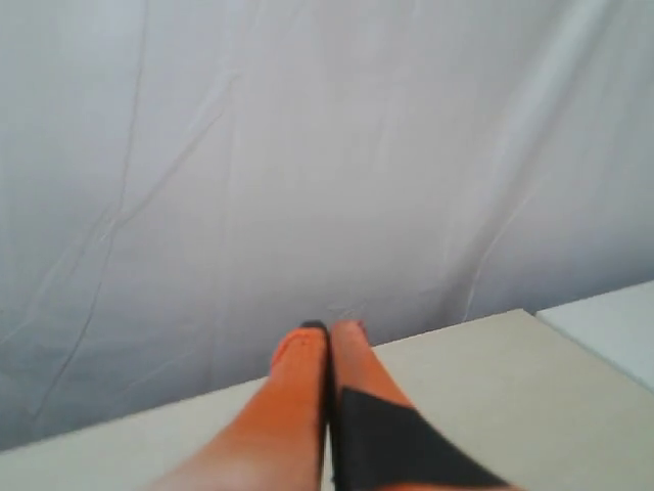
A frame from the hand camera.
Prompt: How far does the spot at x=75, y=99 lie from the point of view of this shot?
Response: Its depth is about 0.553 metres.

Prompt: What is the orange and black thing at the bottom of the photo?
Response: It looks like the gripper that the camera is mounted with.

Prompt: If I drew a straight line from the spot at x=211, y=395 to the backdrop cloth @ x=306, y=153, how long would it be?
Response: Estimated: 0.361 metres.

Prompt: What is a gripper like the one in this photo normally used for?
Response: It is used for grasping, holding and moving objects.

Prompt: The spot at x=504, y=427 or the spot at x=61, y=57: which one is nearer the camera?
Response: Pretty sure it's the spot at x=61, y=57.

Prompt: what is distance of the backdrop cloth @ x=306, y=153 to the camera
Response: 0.731 metres from the camera.

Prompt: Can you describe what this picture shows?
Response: A blurry orange and black gripper reaches over a bare, pale beige surface, with a wrinkled greyish-white sheet hanging behind it.

